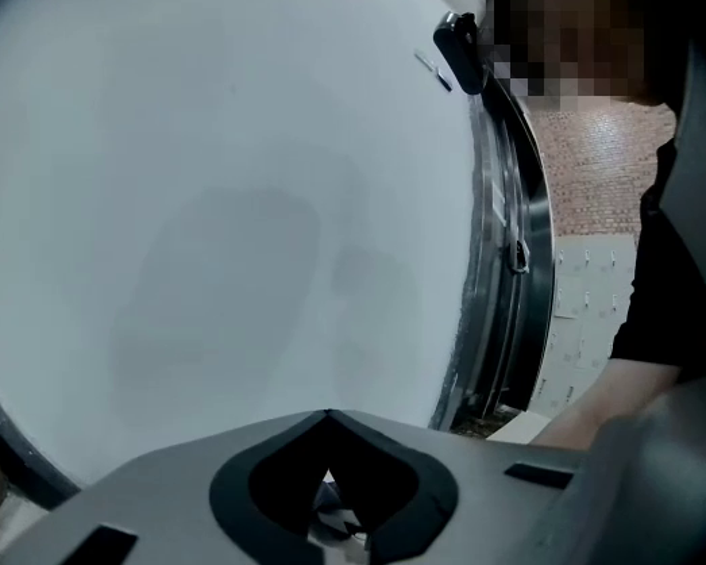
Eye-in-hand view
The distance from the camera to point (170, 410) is 15.8 cm.
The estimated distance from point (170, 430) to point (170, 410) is 3.1 cm.
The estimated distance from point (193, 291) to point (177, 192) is 11.8 cm.
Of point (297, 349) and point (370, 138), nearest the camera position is point (297, 349).
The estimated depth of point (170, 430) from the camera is 15.4 cm.
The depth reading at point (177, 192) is 17.8 cm.
